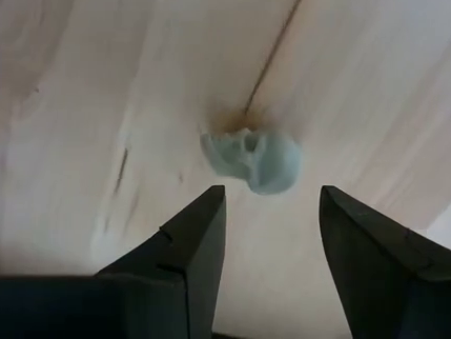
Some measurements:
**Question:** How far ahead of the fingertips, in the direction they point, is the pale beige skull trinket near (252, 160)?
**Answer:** 0.7 centimeters

